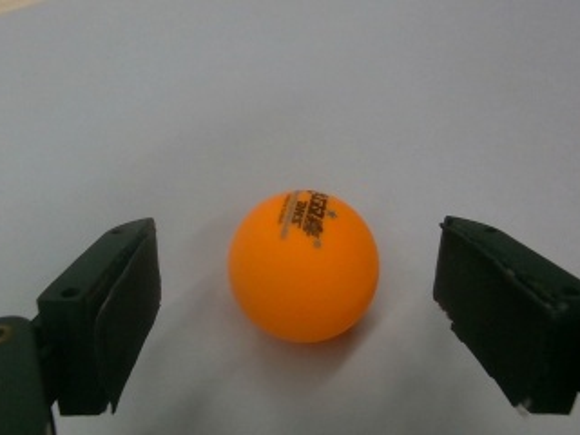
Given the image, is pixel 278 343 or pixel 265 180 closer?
pixel 278 343

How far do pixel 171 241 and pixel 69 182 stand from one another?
0.155 feet

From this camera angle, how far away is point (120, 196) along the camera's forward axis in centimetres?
13.8

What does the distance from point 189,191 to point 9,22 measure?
0.478ft

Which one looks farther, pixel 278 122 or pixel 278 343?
pixel 278 122

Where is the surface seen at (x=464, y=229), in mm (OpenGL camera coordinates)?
(38, -3, -89)

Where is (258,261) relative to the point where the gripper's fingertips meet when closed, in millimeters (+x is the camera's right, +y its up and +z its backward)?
(-8, -3, 22)

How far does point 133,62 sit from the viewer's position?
0.180 m

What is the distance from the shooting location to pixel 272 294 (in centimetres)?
9.2

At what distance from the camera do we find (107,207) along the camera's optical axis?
135 mm

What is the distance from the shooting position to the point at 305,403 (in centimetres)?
10.7

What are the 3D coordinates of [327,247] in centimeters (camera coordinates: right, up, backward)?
(0.8, -0.7, -9.0)

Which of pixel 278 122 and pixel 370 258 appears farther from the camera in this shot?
pixel 278 122

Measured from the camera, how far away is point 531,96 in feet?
0.632

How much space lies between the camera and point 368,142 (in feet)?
0.543

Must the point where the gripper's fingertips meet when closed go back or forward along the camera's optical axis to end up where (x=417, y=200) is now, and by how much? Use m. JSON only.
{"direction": "forward", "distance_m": 0.037}

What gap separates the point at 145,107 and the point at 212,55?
4.7cm

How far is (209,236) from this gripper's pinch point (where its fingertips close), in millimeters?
34

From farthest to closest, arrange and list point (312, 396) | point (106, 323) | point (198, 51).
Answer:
point (198, 51)
point (312, 396)
point (106, 323)

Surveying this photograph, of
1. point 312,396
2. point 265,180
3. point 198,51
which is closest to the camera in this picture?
point 312,396

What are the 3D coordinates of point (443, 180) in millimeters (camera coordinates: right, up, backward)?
(59, 14, -158)

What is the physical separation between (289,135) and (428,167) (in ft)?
0.188

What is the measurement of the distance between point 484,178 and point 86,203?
0.497 ft

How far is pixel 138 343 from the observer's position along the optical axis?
3.15 inches

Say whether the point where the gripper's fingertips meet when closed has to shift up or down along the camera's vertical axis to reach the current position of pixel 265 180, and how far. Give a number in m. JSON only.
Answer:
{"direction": "up", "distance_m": 0.022}

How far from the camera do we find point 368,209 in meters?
0.146

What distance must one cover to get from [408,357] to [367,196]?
0.193 ft
